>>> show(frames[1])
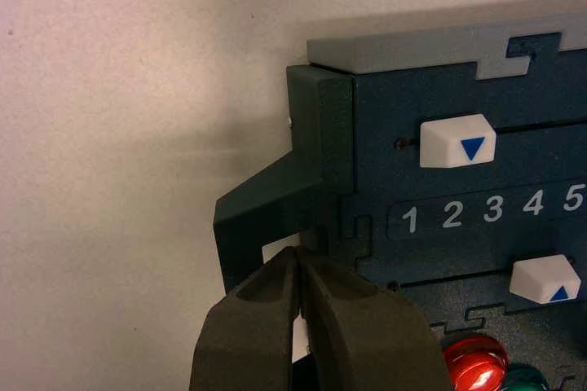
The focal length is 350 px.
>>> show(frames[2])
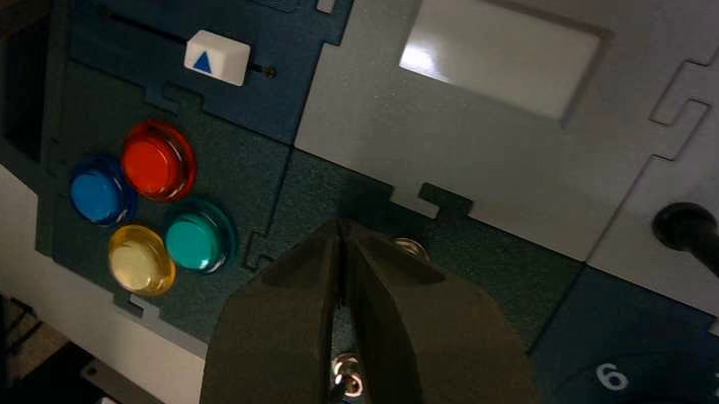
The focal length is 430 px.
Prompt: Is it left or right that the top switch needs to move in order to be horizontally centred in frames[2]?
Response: right

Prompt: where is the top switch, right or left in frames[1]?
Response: right

